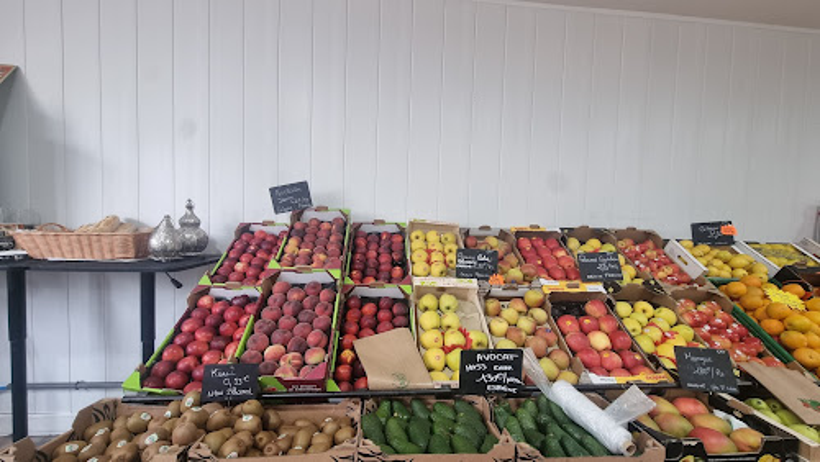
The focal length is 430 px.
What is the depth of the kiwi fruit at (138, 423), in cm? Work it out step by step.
Opposite edges: (126, 420), (151, 420)
Actual size ≈ 9.0 cm
Size in the image = 151 - 126 = 25 px
Distance from the camera = focal length × actual size / size in the image = 430 × 9.0 / 25 = 154.8 cm
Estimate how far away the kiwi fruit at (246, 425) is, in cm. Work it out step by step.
Opposite edges: (233, 426), (262, 426)
Actual size ≈ 10.1 cm
Size in the image = 262 - 233 = 29 px
Distance from the camera = focal length × actual size / size in the image = 430 × 10.1 / 29 = 149.8 cm
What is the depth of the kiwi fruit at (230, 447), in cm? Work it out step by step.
Opposite edges: (218, 449), (245, 449)
Actual size ≈ 8.8 cm
Size in the image = 245 - 218 = 27 px
Distance from the camera = focal length × actual size / size in the image = 430 × 8.8 / 27 = 140.1 cm
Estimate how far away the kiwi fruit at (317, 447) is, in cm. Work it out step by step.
Opposite edges: (307, 448), (332, 444)
Actual size ≈ 8.4 cm
Size in the image = √((332 - 307)² + (448 - 444)²) = 25 px
Distance from the camera = focal length × actual size / size in the image = 430 × 8.4 / 25 = 144.5 cm
